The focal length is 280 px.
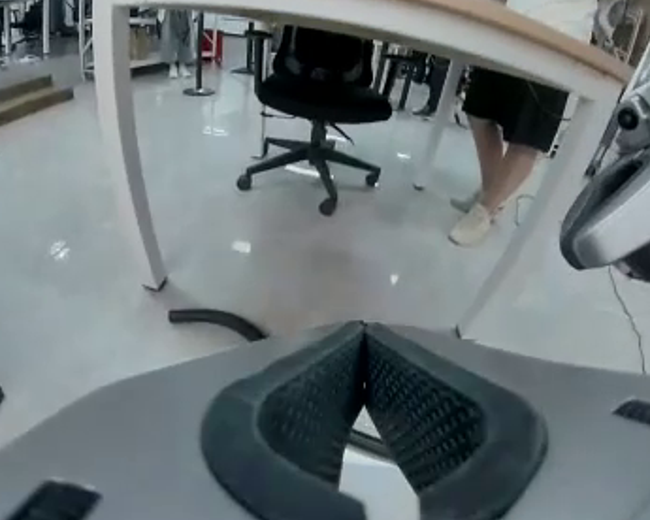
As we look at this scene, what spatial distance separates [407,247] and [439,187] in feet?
2.179

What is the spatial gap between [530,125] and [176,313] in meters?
1.265

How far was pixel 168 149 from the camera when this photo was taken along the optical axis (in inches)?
54.95

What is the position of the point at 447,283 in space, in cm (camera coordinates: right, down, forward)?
(42.2, 9.5, 95.4)

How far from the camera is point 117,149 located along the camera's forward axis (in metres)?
0.492

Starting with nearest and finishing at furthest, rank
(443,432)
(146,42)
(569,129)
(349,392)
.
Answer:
(443,432) → (349,392) → (569,129) → (146,42)

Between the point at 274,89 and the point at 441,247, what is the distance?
89.1 cm

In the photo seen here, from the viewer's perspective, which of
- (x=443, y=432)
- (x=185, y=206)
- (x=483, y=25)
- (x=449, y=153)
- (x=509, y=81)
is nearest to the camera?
(x=443, y=432)

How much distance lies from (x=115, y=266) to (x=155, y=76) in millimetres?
3148

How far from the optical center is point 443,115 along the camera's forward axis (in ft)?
3.928

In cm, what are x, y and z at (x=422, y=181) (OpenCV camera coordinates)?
(53.3, -41.3, 144.2)

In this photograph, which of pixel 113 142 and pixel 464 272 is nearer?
pixel 113 142

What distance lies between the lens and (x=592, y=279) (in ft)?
3.334

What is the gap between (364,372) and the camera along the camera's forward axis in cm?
11.3

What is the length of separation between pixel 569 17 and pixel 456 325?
107.8 cm

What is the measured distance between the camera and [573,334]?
80.3 centimetres

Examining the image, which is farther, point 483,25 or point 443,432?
point 483,25

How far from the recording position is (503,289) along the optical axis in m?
0.644

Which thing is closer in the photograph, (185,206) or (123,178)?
(123,178)

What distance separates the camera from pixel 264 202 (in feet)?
3.822

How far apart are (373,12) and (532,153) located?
0.915 metres

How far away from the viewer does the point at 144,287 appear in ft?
2.548

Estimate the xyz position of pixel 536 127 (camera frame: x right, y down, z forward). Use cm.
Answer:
(75.8, -44.3, 77.4)
